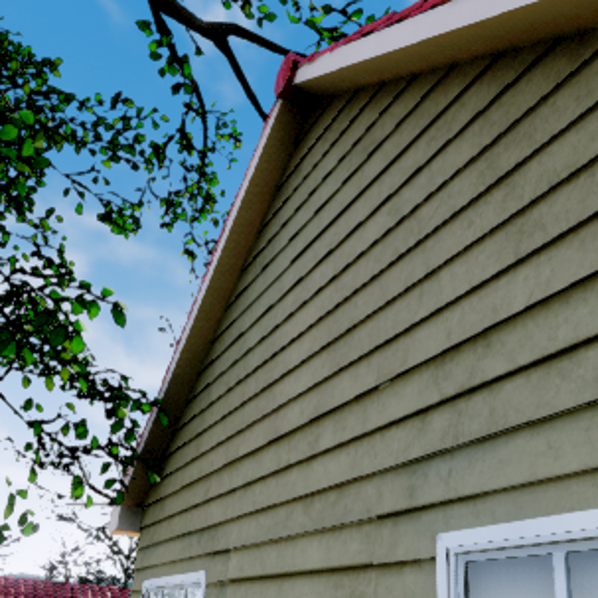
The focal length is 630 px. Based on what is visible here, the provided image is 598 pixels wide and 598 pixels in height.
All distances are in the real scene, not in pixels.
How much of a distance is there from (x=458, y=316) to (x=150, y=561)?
505 cm

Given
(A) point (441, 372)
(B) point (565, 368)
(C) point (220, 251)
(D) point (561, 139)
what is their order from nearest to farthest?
(B) point (565, 368) → (D) point (561, 139) → (A) point (441, 372) → (C) point (220, 251)

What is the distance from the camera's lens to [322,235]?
493 centimetres

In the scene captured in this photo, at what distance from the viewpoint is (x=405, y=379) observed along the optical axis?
11.2ft

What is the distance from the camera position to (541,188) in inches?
115

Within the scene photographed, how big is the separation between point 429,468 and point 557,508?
0.79 metres

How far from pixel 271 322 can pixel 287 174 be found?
145 centimetres

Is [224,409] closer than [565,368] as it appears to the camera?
No

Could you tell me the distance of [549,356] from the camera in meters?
2.58

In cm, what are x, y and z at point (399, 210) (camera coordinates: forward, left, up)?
(399, -60, 50)

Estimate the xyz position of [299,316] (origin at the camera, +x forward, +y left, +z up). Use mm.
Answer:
(4879, 6, -162)

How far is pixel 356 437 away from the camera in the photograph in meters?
3.66

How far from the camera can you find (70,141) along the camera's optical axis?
10479 millimetres

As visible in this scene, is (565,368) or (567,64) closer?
(565,368)

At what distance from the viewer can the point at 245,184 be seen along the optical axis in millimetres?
6139

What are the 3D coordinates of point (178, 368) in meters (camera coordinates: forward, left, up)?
(6.77, 1.31, -0.77)

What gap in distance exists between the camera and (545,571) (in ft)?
7.50

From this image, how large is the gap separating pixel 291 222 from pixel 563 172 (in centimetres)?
301

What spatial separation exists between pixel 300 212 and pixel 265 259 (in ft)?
2.13

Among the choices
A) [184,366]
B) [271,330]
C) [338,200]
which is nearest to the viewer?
[338,200]

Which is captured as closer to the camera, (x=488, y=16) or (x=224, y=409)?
(x=488, y=16)

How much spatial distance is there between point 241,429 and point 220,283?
5.70 ft

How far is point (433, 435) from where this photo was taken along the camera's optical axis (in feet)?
9.98
